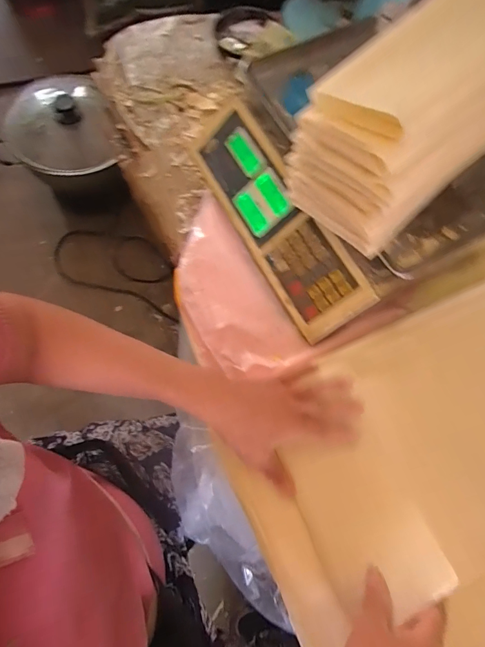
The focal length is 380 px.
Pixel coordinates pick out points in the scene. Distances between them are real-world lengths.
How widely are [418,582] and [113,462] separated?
13.95 inches

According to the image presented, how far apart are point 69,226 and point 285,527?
1.042 metres

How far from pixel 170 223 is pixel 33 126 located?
61.9 cm

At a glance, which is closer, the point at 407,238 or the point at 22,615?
the point at 22,615

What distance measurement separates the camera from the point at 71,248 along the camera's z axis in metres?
1.082

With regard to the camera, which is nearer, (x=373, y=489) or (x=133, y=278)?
(x=373, y=489)

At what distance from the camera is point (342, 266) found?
0.443m

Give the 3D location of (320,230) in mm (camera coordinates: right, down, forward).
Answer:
(88, -105, 438)

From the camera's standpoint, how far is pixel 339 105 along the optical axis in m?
0.345

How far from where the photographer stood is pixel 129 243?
3.630 ft

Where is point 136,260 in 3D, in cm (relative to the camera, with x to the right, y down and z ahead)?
(-30.2, -17.6, 106.7)

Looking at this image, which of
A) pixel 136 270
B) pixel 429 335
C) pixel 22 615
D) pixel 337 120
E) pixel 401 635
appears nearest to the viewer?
pixel 22 615

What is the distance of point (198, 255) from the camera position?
0.511 metres

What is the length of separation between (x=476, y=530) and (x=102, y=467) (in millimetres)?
426

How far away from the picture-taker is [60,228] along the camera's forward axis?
1088 mm

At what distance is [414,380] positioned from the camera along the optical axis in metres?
0.448

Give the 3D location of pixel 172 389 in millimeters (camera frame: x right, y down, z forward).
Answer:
(-66, 62, 349)

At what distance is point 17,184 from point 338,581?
126.3 cm

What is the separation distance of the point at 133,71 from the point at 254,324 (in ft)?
1.888

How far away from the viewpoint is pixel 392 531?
1.141 feet

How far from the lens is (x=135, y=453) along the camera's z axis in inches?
19.31

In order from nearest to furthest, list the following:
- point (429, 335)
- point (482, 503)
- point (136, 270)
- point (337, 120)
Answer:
point (337, 120) < point (482, 503) < point (429, 335) < point (136, 270)

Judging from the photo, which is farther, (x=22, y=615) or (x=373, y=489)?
(x=373, y=489)
